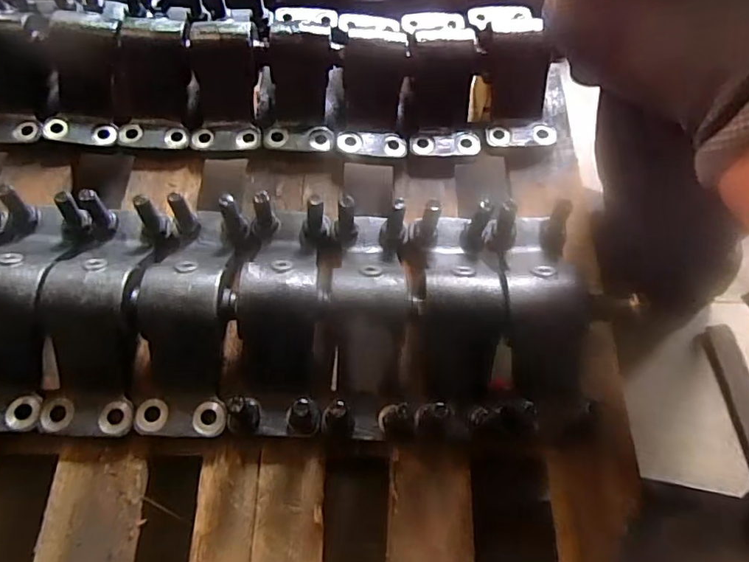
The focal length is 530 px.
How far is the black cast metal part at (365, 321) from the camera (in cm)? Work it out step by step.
Endpoints: (364, 217), (381, 439)
Physical span ~ 20.9 cm
Span in pixels = sqrt((381 - 364)**2 + (439 - 217)**2) = 223 px
Depth = focal length * physical span / span in pixels = 530 * 20.9 / 223 = 49.7 cm
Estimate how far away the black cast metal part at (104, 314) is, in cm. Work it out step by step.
Endpoints: (93, 192), (48, 432)
Physical span ~ 22.7 cm
Span in pixels = sqrt((93 - 48)**2 + (432 - 192)**2) = 244 px
Depth = focal length * physical span / span in pixels = 530 * 22.7 / 244 = 49.3 cm
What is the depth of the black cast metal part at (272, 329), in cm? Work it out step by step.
Endpoints: (265, 192), (253, 432)
Physical span ~ 22.7 cm
Span in pixels = sqrt((265 - 253)**2 + (432 - 192)**2) = 240 px
Depth = focal length * physical span / span in pixels = 530 * 22.7 / 240 = 50.1 cm
